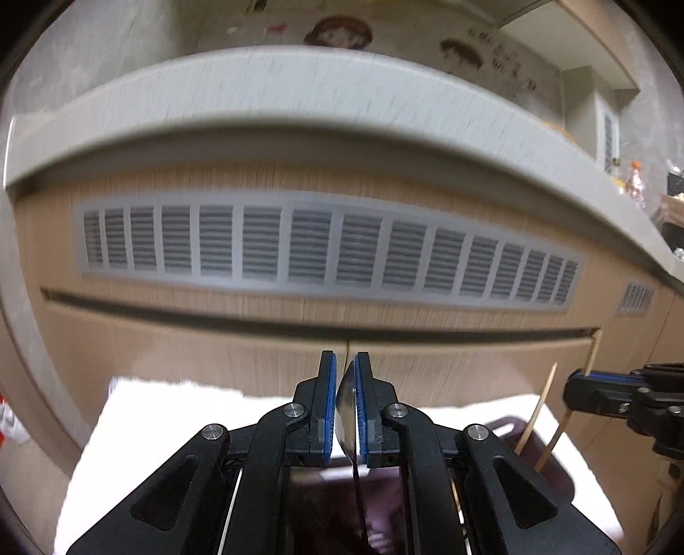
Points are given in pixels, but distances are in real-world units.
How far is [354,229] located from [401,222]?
1.47 inches

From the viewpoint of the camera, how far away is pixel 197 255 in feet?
0.625

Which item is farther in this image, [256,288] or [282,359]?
[282,359]

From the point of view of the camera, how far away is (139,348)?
0.225m

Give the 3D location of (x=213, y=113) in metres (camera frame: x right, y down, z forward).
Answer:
(-0.086, -0.116, 0.130)

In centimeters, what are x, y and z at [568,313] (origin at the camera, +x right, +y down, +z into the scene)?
(30.5, 3.4, 25.8)

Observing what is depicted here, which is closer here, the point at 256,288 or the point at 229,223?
the point at 229,223

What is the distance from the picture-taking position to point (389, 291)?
0.218m

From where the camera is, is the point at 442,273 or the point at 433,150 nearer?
the point at 433,150

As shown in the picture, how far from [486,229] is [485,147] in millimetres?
77

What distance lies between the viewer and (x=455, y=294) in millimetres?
226

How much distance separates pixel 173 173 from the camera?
16.2 cm

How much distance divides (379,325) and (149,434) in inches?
10.46

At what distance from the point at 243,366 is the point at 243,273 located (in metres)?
0.102

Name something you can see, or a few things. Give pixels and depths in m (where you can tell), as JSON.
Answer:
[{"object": "grey vent grille", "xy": [334, 248], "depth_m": 0.200}, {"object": "dark purple utensil holder", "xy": [552, 465]}, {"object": "metal spoon", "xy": [347, 401]}]

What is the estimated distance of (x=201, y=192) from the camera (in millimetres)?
172

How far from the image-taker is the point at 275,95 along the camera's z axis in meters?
0.130

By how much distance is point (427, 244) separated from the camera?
205 mm
